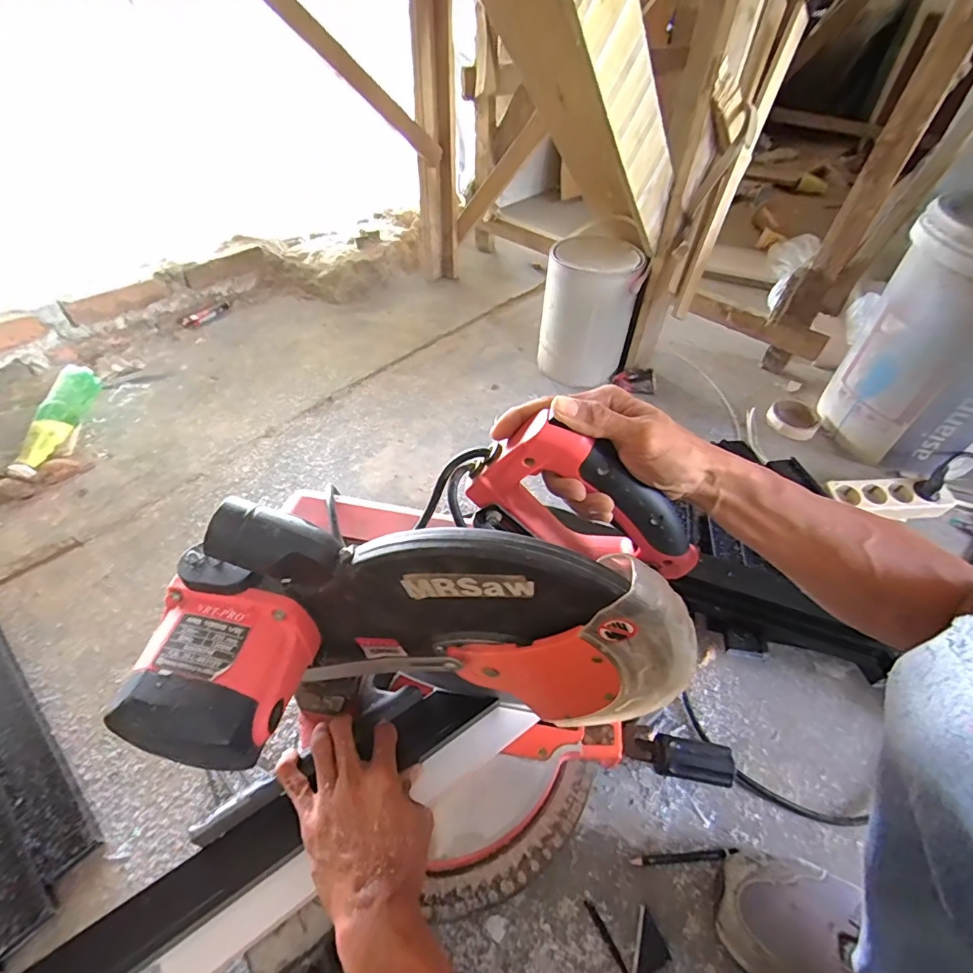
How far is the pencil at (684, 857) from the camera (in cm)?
49.5
